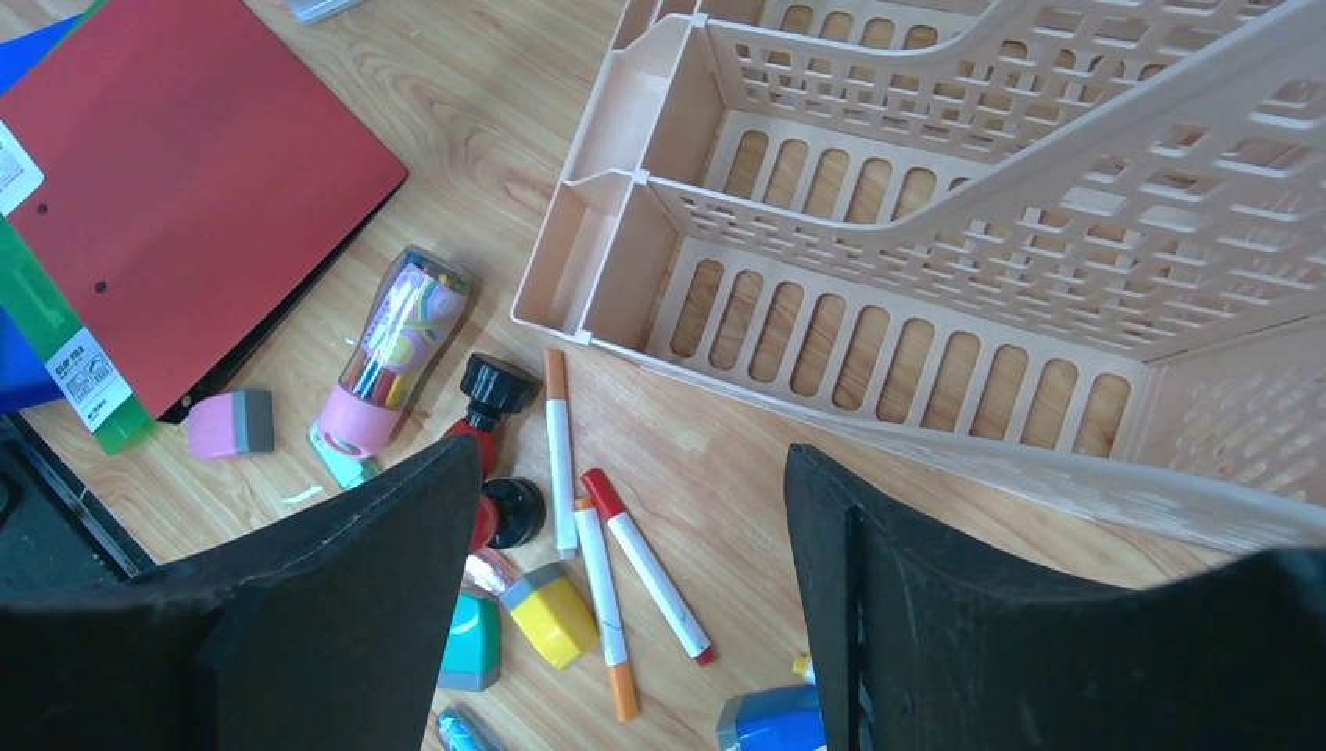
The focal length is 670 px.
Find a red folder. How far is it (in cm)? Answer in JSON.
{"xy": [218, 171], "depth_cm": 47.2}
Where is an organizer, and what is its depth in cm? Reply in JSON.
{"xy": [932, 219], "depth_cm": 23.9}
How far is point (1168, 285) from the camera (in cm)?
22.6
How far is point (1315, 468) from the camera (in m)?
0.192
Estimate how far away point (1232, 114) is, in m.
0.134
